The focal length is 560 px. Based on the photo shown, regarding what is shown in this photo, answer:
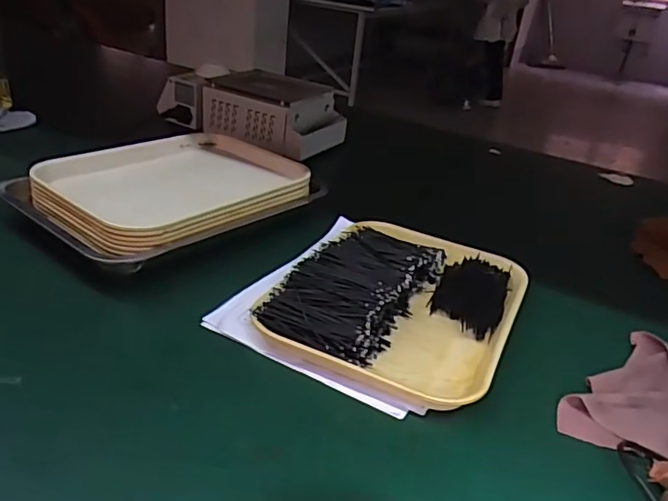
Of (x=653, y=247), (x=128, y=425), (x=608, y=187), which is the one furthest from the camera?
(x=608, y=187)

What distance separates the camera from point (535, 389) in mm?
490

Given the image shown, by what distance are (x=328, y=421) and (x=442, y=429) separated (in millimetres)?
93

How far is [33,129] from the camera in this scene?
88.5 centimetres

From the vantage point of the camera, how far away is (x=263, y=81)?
979 mm

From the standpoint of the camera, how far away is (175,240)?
0.582m

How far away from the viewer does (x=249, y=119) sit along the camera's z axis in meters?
0.925

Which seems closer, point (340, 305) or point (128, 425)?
point (128, 425)

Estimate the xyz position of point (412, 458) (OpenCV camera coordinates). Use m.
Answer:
(0.059, 0.157, 0.424)

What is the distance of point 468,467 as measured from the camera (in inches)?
16.72

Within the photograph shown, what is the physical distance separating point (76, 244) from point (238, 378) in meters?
0.210

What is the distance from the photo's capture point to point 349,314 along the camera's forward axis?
50.5 centimetres

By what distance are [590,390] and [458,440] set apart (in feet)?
0.484

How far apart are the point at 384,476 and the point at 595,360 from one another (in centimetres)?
25.8

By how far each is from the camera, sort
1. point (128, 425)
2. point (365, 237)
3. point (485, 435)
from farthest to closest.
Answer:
point (365, 237), point (485, 435), point (128, 425)

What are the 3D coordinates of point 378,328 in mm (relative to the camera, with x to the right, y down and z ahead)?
(41, 73, 526)

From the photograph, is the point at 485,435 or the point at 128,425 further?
the point at 485,435

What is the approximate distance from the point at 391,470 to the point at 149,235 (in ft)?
1.042

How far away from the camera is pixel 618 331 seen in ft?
1.979

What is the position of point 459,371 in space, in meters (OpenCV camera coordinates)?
(0.111, 0.108, 0.499)

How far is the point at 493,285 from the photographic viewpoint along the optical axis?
63.0cm

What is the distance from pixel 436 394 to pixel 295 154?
1.746 feet
